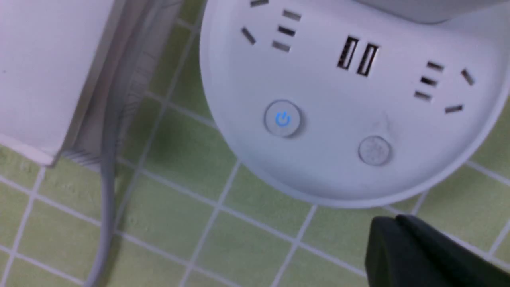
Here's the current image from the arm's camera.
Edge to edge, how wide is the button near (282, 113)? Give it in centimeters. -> 1.5
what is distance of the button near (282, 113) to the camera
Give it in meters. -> 0.153
